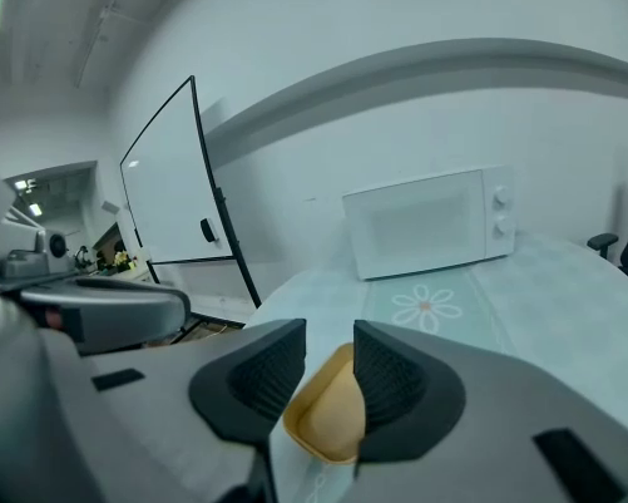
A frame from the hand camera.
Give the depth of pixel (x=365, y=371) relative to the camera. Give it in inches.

It's about 3.9 in away.

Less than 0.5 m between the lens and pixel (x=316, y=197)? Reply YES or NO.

NO

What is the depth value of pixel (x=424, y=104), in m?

Looks like 0.561 m.

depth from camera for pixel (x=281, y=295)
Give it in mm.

Looks like 600 mm.

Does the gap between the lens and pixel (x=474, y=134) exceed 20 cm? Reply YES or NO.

YES

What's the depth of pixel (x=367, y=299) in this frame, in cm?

Looks like 45.8 cm.

